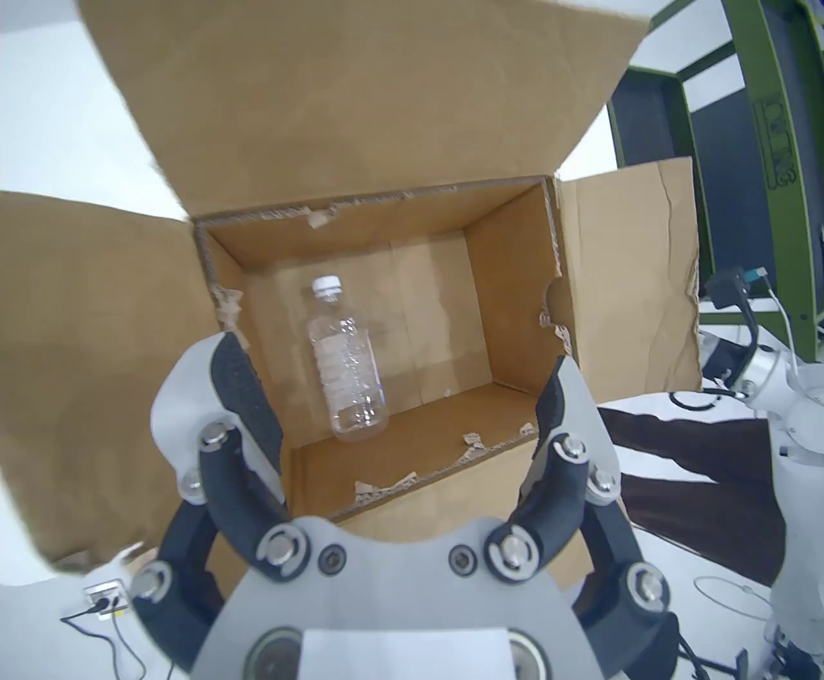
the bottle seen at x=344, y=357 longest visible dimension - 183 millimeters
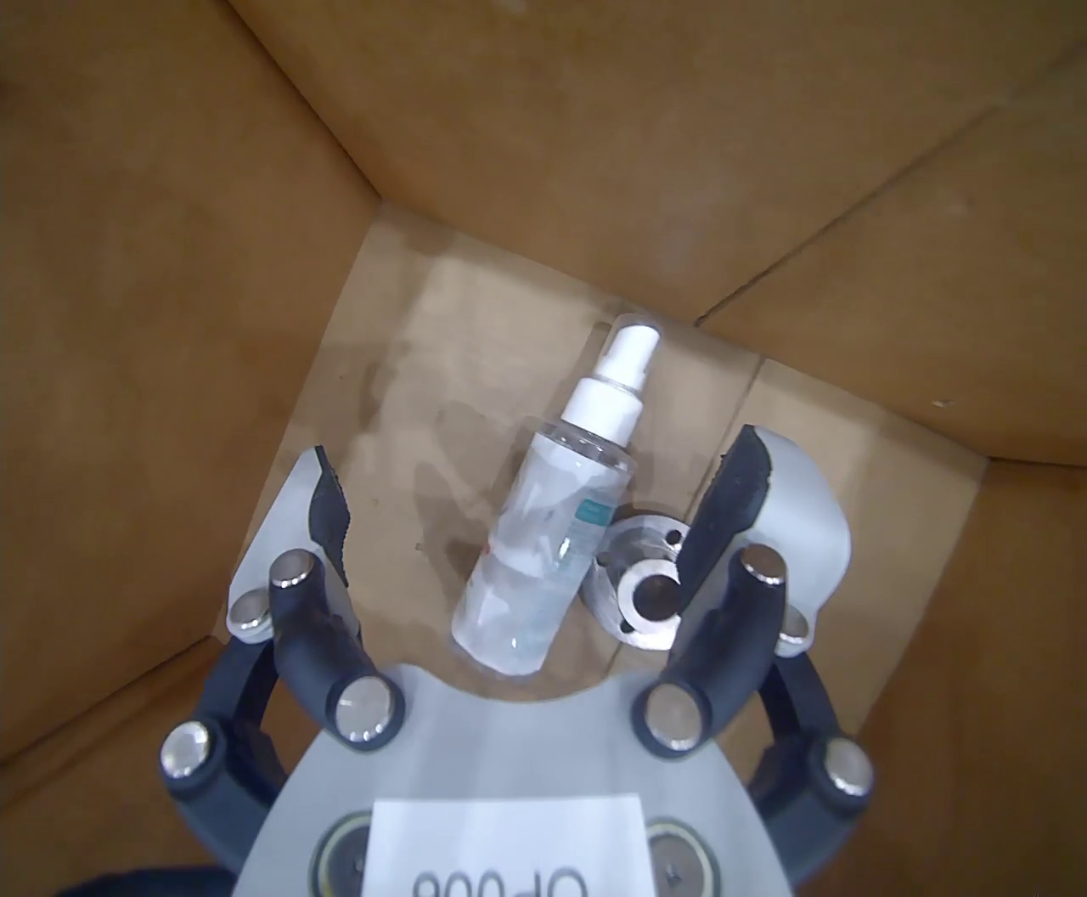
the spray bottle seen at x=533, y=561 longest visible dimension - 136 millimeters
